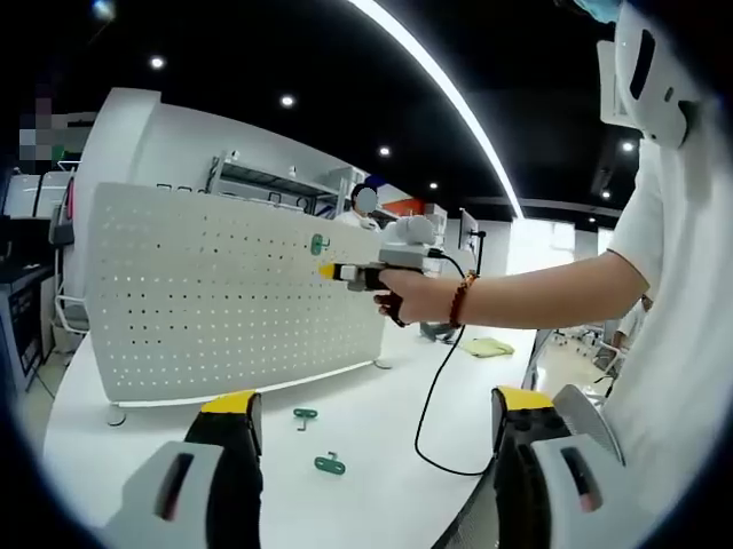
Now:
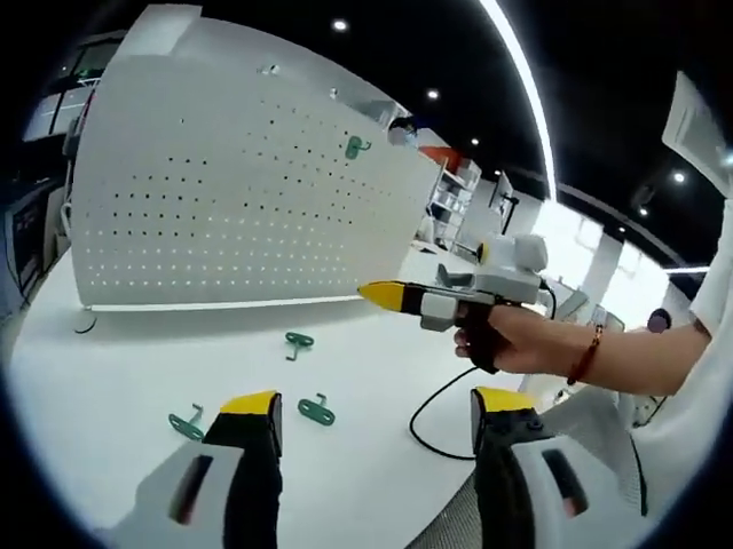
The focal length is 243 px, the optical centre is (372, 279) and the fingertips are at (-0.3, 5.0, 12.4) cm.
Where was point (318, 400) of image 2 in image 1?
[330, 457]
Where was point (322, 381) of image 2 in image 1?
[332, 441]
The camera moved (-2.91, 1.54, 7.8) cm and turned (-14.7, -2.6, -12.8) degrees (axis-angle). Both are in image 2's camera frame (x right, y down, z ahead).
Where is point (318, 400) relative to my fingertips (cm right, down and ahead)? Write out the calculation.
Match in image 1: (330, 457)
Lens distortion: too large to triangulate
Depth by eye ≈ 26.9 cm
Right of the camera ≈ -6.7 cm
Down from the camera ≈ 15.0 cm
From the fingertips = (right, down, depth) - fingertips = (-6.7, 15.0, 26.9) - (-0.3, 5.0, 12.4) = (-6.4, 10.0, 14.5) cm
Is that point where the fingertips would close? no
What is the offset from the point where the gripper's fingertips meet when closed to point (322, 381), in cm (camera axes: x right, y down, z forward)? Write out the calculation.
Match in image 1: (332, 441)
Lens distortion: too large to triangulate
Depth by eye ≈ 30.4 cm
Right of the camera ≈ -6.8 cm
Down from the camera ≈ 13.8 cm
From the fingertips = (right, down, depth) - fingertips = (-6.8, 13.8, 30.4) - (-0.3, 5.0, 12.4) = (-6.5, 8.8, 18.0) cm
Is that point where the fingertips would close? no
